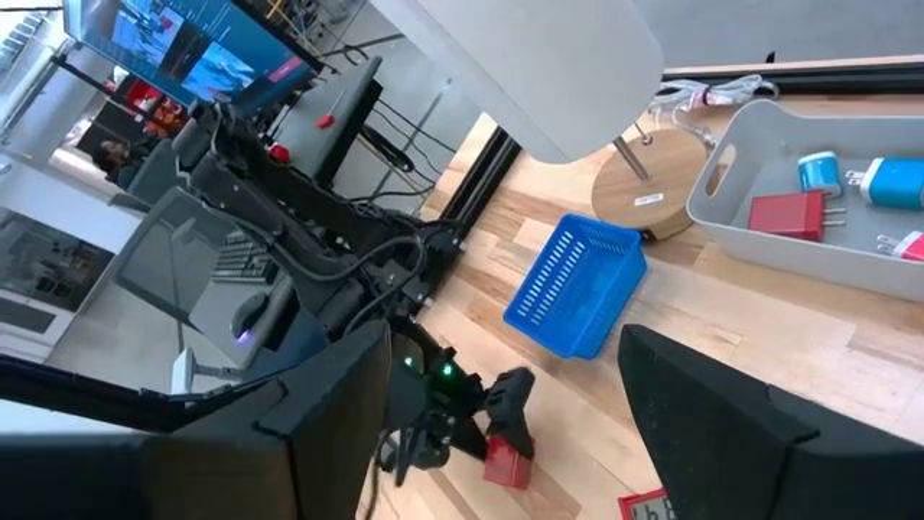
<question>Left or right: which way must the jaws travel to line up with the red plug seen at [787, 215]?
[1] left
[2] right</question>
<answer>[2] right</answer>
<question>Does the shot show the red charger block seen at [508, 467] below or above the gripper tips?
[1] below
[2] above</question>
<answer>[1] below</answer>
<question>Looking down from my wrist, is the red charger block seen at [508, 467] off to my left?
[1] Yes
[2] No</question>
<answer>[2] No</answer>
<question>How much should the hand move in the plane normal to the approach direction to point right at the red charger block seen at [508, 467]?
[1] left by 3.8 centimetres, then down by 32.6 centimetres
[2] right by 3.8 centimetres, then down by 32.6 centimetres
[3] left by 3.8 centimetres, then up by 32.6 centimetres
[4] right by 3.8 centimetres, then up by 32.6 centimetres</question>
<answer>[2] right by 3.8 centimetres, then down by 32.6 centimetres</answer>
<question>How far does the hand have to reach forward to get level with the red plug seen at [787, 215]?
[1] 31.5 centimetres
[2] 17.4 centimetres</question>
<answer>[1] 31.5 centimetres</answer>
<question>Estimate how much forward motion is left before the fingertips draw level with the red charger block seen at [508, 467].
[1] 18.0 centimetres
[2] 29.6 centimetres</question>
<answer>[2] 29.6 centimetres</answer>
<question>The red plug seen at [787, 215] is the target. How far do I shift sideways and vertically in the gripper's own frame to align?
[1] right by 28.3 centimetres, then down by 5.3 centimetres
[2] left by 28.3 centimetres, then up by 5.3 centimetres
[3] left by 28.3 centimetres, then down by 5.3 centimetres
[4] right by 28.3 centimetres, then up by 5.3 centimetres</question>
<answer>[1] right by 28.3 centimetres, then down by 5.3 centimetres</answer>
